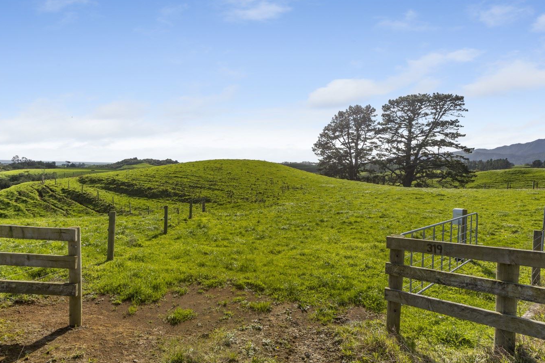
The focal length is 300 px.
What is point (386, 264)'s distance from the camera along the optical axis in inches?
259

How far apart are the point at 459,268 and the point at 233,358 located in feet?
31.9

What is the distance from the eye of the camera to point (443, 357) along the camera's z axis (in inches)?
221

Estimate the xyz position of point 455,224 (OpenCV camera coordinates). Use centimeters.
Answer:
(883, 207, 1505)

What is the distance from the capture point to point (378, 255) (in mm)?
13472

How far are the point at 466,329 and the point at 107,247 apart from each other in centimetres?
1277

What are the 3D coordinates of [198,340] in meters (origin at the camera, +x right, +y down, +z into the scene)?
(-1.65, 3.50, 6.57)

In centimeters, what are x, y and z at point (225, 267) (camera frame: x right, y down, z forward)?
(-188, 339, 1182)

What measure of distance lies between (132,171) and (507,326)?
218 feet

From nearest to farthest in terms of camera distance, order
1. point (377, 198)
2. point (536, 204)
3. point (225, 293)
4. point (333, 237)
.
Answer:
point (225, 293) → point (333, 237) → point (536, 204) → point (377, 198)

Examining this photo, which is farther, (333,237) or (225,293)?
(333,237)

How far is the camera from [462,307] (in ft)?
18.4

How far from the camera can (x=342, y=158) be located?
239 feet

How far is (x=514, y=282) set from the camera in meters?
5.13

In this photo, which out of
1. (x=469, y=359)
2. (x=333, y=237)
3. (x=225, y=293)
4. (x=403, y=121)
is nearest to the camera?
(x=469, y=359)

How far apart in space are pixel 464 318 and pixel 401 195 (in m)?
29.5

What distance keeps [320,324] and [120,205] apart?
40.3 m

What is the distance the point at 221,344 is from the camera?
625 centimetres

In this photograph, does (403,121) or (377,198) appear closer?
(377,198)

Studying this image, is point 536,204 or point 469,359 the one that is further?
point 536,204

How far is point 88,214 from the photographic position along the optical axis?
40983mm

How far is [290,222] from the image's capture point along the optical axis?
22.1 meters

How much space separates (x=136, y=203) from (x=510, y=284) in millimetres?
43214
